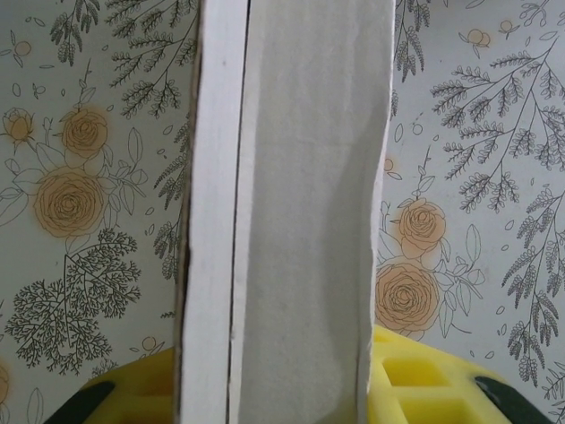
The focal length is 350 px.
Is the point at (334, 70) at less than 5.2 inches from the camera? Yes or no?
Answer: yes
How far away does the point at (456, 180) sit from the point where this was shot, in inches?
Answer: 7.8 inches
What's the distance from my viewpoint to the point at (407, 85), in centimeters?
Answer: 20.4 centimeters
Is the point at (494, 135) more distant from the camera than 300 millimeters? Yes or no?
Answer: no
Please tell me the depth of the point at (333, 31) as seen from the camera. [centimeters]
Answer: 6.1 centimeters
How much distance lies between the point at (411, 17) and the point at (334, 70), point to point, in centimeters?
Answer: 18.9 centimeters
